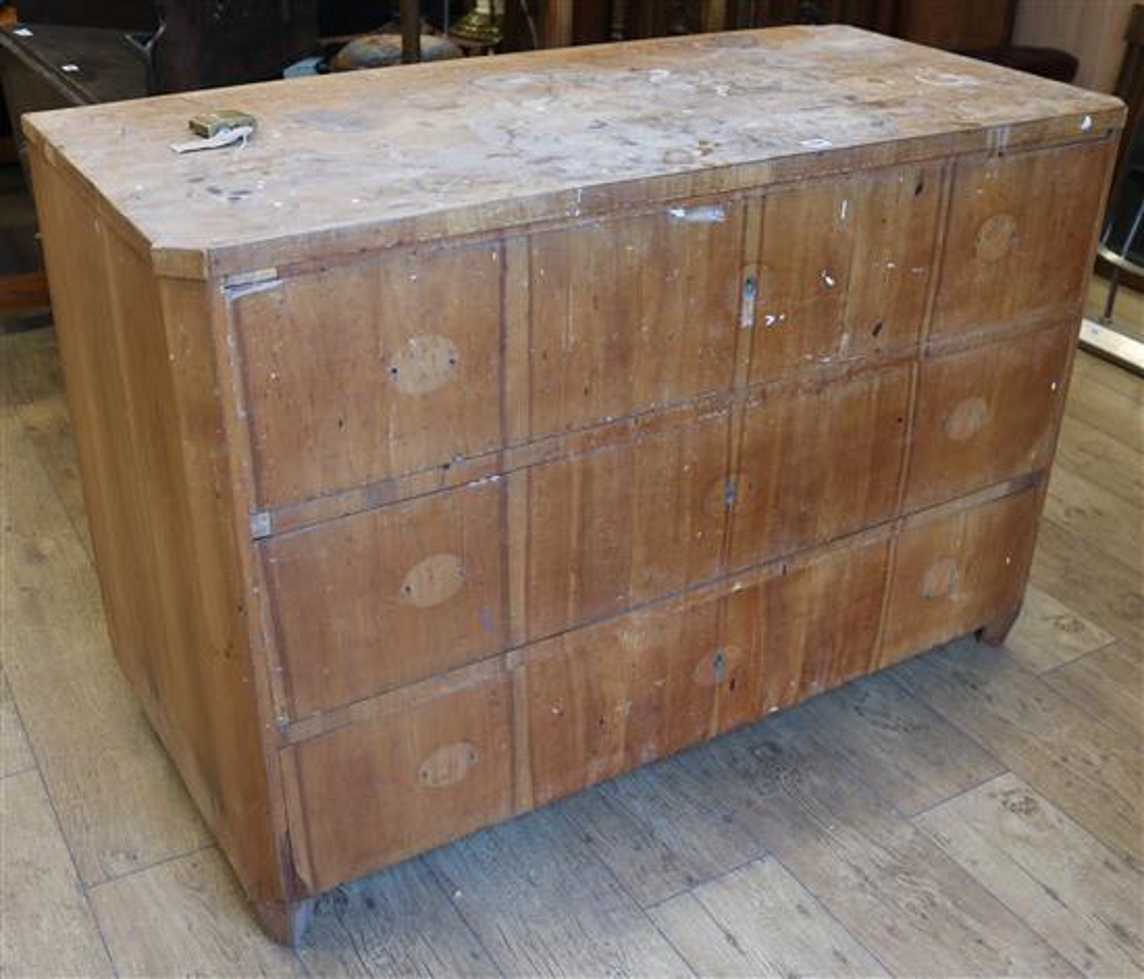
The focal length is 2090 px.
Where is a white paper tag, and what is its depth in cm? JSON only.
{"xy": [215, 140], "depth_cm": 223.4}
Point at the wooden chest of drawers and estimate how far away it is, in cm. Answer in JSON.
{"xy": [552, 410], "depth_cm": 223.0}
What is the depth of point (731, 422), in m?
2.38
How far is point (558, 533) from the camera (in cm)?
231.3
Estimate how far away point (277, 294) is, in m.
2.01
